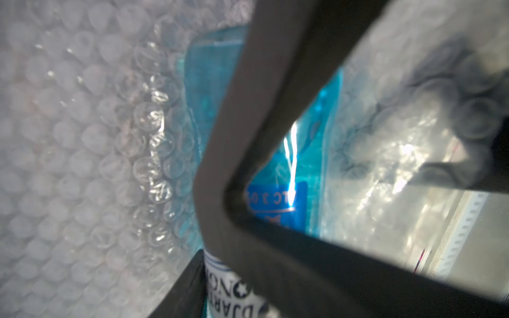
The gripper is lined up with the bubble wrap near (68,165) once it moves 81 millimetres left and 50 millimetres up.
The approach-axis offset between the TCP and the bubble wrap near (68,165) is 5 millimetres.
